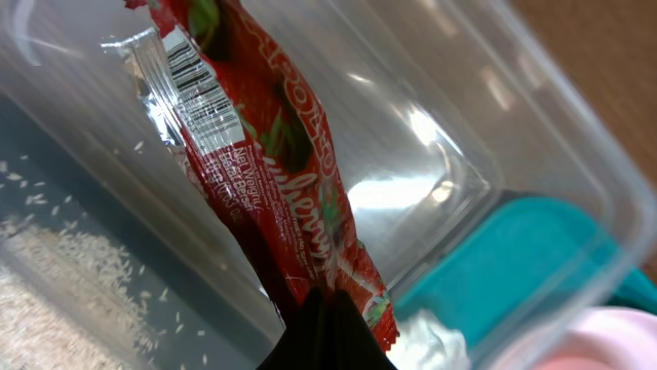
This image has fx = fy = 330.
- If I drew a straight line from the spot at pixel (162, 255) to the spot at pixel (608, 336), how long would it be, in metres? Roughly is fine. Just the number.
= 0.31
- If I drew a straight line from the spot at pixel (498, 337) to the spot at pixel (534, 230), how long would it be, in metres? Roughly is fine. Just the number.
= 0.08
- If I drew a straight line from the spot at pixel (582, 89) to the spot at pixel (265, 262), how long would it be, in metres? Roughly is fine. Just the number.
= 0.25
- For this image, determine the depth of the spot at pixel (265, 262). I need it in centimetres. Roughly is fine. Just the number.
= 9
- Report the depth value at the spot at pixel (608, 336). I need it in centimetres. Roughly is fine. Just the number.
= 23
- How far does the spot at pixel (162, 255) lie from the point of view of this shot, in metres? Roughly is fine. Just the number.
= 0.22
